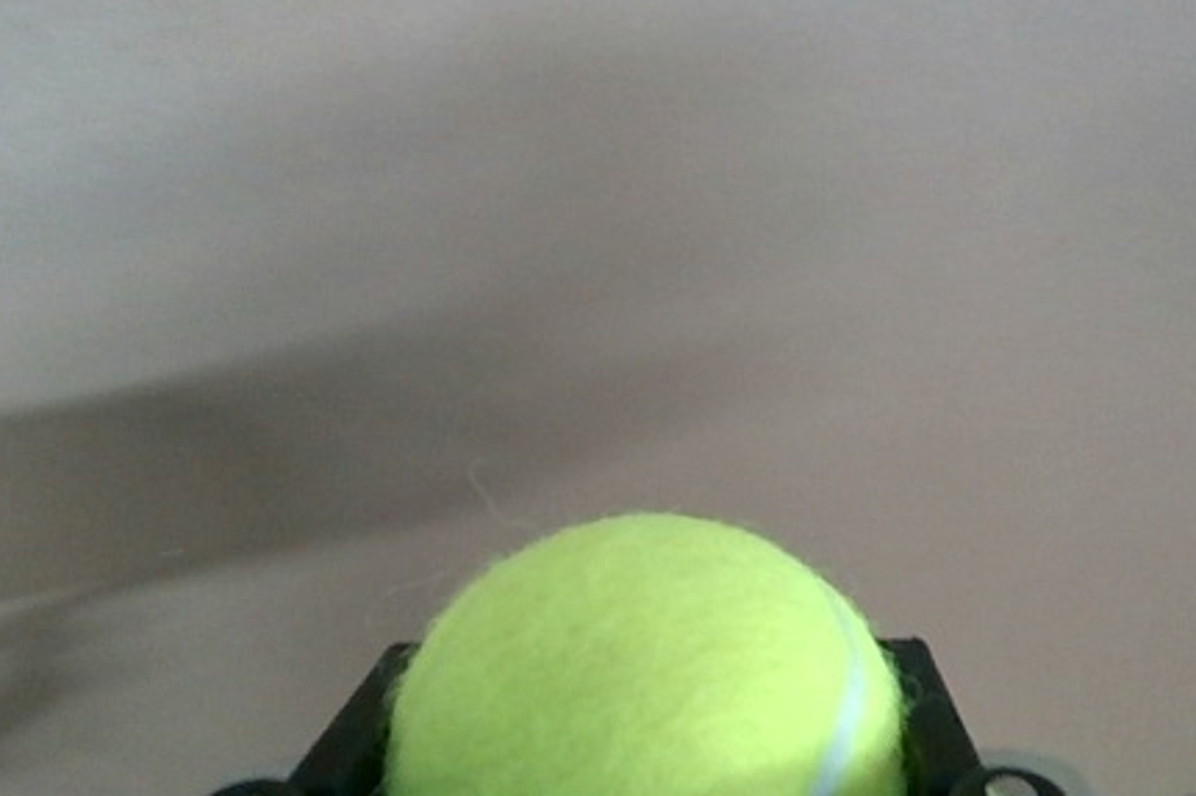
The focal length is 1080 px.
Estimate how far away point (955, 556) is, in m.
0.417
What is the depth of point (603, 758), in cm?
11.3
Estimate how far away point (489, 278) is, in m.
0.376
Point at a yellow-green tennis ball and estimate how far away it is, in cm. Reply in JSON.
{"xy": [645, 730], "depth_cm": 11.4}
